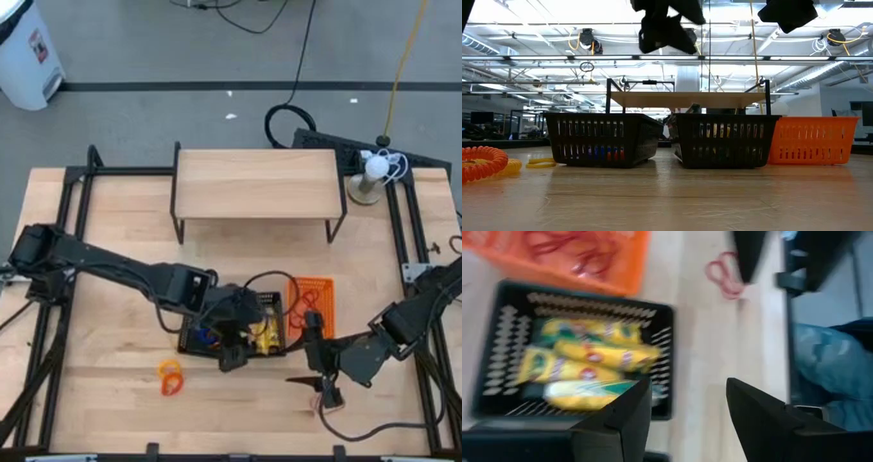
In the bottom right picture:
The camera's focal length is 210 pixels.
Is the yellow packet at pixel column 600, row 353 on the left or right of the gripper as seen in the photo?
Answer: left
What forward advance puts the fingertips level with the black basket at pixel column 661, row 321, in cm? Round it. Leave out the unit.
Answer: 13
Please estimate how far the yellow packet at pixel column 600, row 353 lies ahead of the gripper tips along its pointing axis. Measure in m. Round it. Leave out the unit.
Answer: 0.08
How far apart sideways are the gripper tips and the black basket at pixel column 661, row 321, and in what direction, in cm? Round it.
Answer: left: 2
